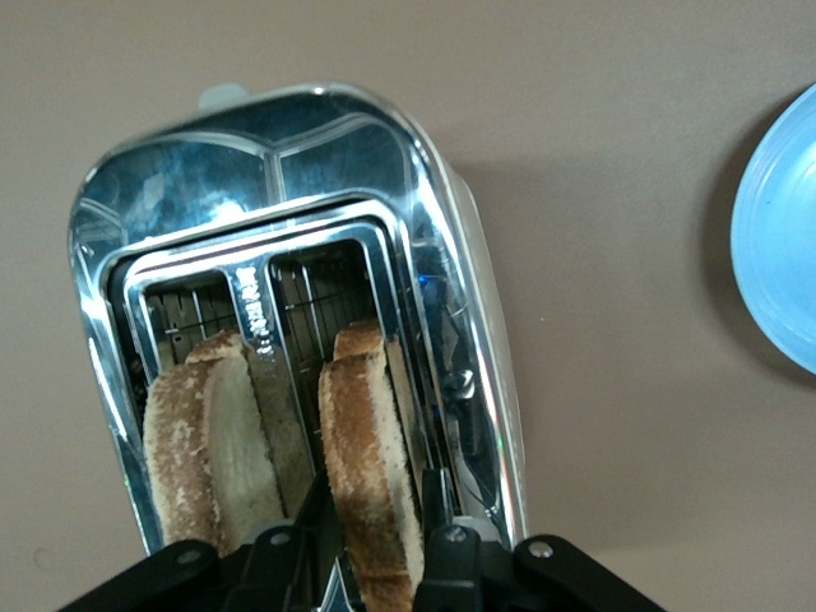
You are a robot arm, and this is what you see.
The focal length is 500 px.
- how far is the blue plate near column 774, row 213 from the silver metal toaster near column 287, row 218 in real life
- 11.3 inches
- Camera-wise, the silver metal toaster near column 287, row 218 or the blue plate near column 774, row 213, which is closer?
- The silver metal toaster
